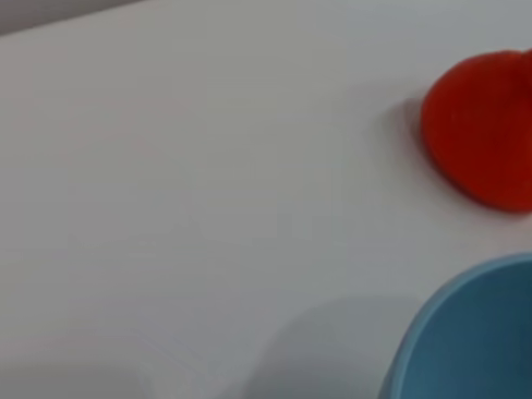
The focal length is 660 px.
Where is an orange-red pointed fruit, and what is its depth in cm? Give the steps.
Position in the image: (495, 142)
Endpoints: (487, 53), (487, 206)
Span in pixels = 206 - 53 = 153 px
True span ~ 7.8 cm
Depth = focal length * true span / span in pixels = 660 * 7.8 / 153 = 33.6 cm
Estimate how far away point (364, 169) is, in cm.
34.4
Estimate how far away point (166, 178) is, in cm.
31.1
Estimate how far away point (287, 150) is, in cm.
34.0
